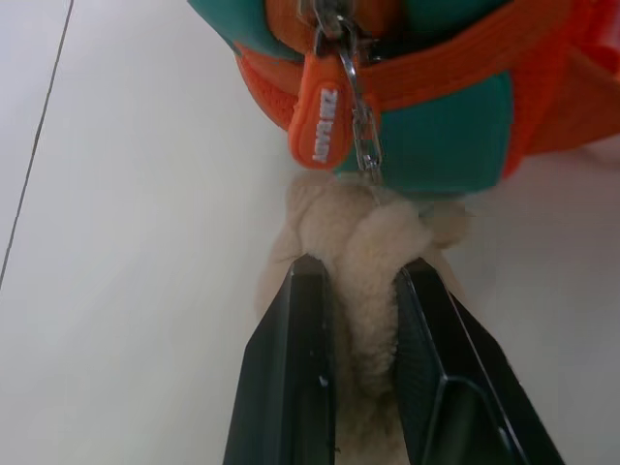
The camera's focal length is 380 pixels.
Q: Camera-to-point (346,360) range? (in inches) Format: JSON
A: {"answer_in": 2.9}
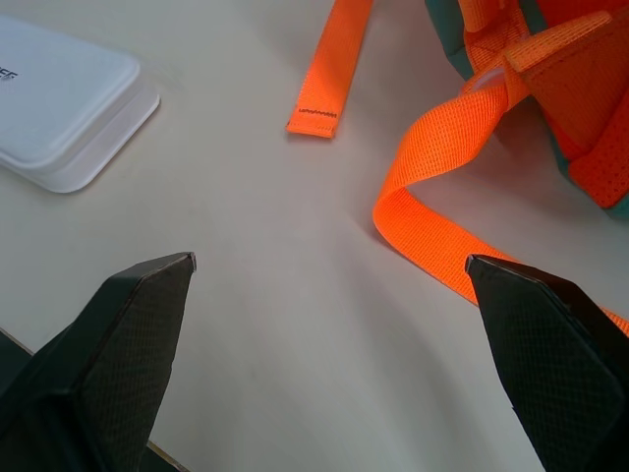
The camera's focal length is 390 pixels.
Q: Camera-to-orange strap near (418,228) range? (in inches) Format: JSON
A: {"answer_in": 6.0}
